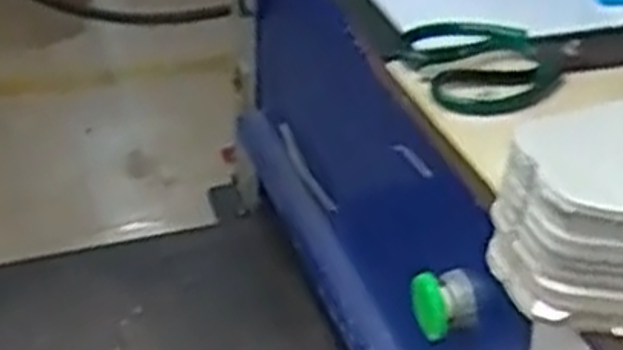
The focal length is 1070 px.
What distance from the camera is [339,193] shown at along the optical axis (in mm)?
863

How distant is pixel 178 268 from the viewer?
1.05 metres

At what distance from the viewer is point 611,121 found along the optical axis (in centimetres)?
49.7

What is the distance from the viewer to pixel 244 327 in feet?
3.13

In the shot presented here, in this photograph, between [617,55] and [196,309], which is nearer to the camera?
[617,55]

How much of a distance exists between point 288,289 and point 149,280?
0.442 feet

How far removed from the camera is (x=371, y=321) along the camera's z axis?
786 mm

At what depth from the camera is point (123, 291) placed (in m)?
1.01

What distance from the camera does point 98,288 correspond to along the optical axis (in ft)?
3.32

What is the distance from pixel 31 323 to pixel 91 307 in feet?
0.18

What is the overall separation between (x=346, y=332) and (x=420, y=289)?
0.679ft

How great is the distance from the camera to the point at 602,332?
1.575 ft

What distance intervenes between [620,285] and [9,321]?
658 mm

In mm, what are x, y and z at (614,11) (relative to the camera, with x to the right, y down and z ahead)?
(239, -129, 839)

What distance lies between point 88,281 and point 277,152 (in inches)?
8.81

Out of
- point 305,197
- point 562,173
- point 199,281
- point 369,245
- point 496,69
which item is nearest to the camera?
point 562,173

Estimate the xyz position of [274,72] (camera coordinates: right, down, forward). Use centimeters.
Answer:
(-3.4, -9.5, 99.7)

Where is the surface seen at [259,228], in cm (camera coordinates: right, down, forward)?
(-5.4, 5.6, 111.4)

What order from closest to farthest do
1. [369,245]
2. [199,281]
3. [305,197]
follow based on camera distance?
[369,245], [305,197], [199,281]

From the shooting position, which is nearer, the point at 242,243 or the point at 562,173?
the point at 562,173

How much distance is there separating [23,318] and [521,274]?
0.60 meters

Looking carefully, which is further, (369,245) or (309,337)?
(309,337)

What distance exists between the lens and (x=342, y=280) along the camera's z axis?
32.49 inches
